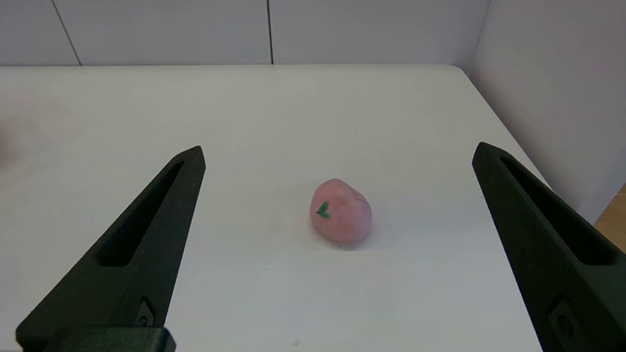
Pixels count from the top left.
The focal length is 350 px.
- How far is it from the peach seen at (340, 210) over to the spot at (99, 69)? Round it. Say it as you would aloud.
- Sixty-six centimetres
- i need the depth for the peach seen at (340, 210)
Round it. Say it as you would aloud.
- Thirty-three centimetres
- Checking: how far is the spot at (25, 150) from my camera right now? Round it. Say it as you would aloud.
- Fifty centimetres
